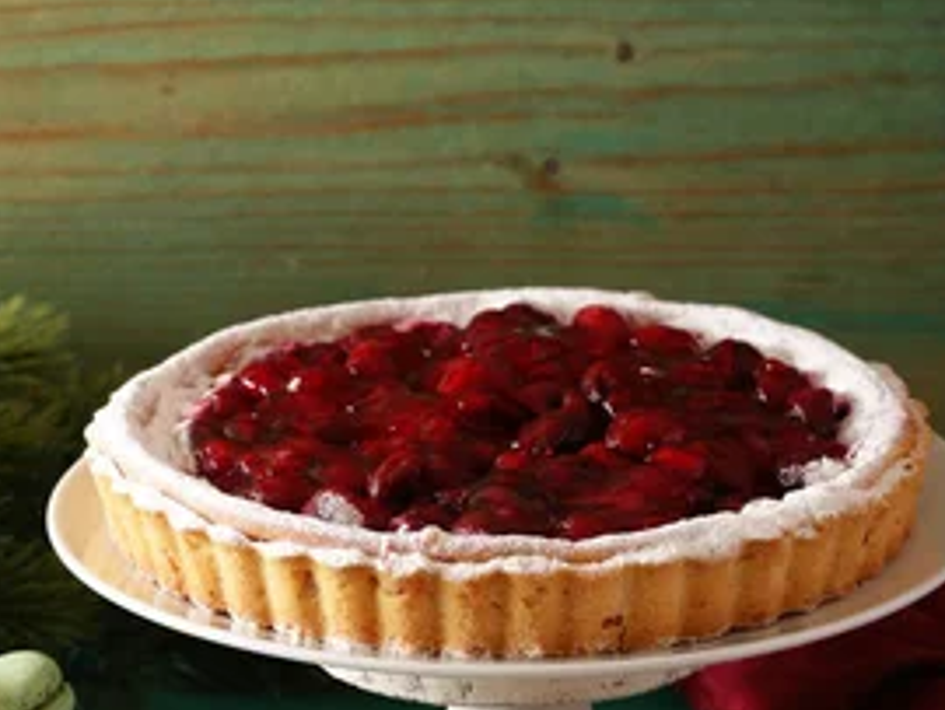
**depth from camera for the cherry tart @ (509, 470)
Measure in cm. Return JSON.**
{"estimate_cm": 124}

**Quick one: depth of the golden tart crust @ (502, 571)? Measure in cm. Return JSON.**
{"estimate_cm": 119}

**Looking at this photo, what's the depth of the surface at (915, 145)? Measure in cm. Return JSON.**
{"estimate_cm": 151}

